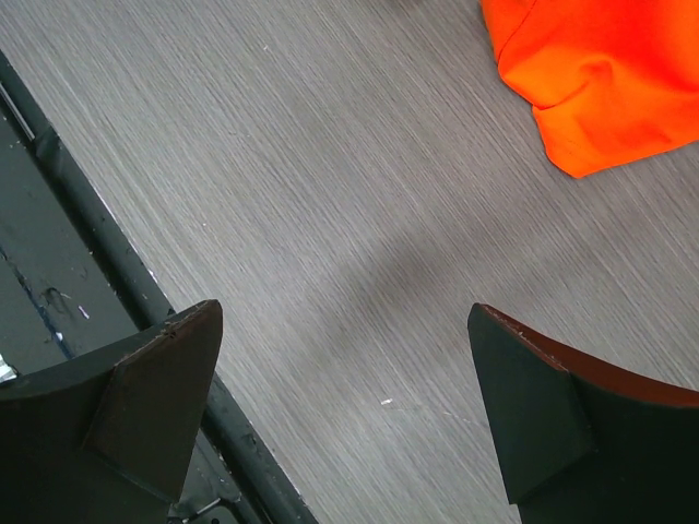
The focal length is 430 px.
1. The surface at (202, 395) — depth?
132 millimetres
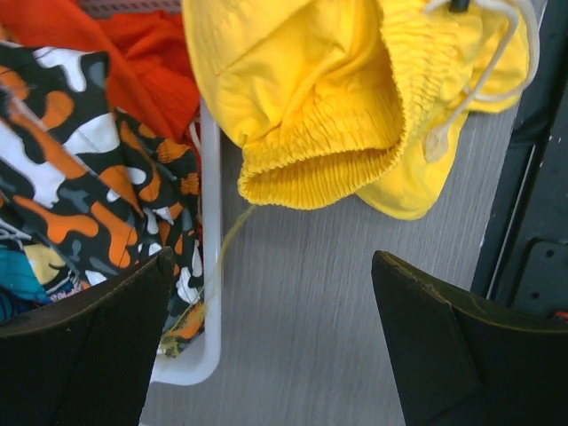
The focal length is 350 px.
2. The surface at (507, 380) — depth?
64 millimetres
